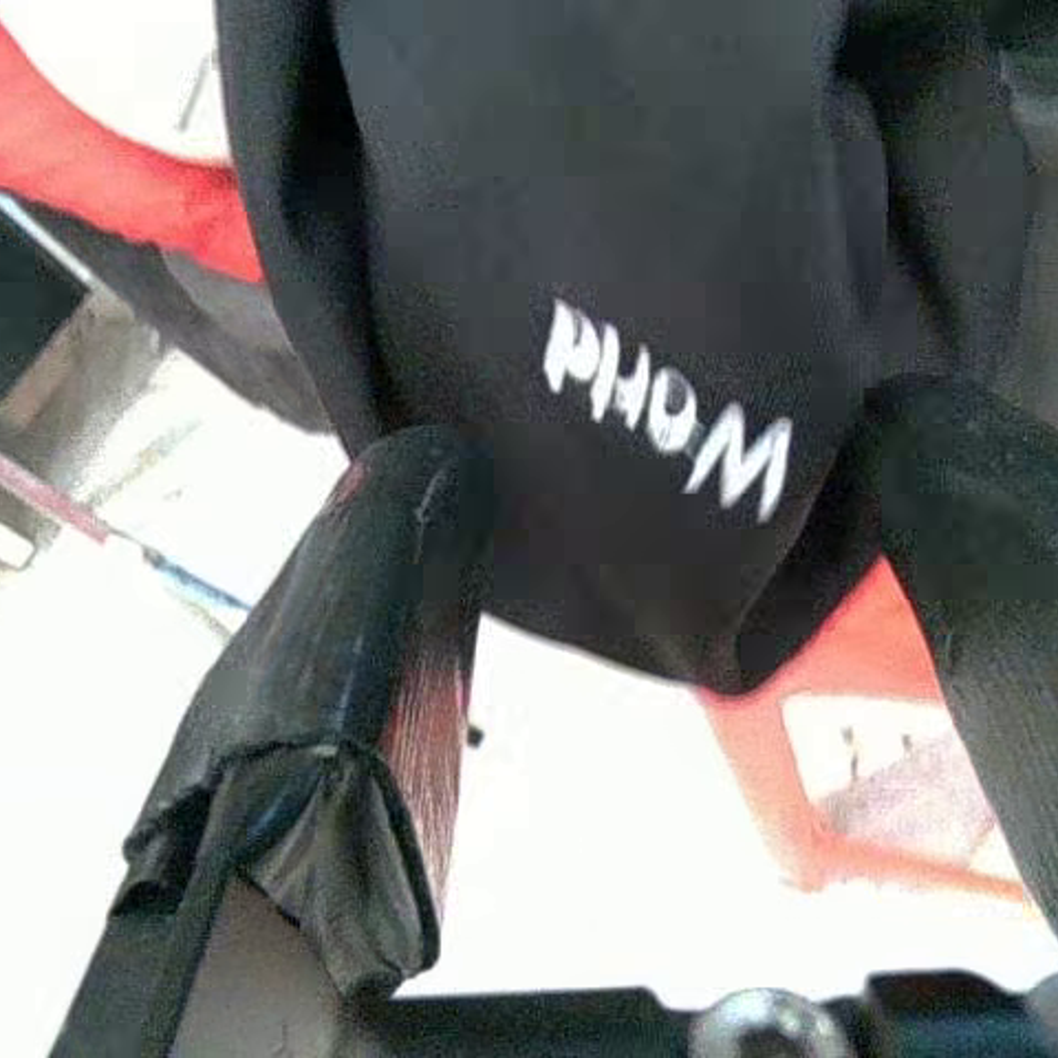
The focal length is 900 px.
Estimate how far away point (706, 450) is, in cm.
10.0
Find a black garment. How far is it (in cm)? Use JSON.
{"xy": [631, 243], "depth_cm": 9.1}
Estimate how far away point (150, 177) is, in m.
0.752
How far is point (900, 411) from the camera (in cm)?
9.0
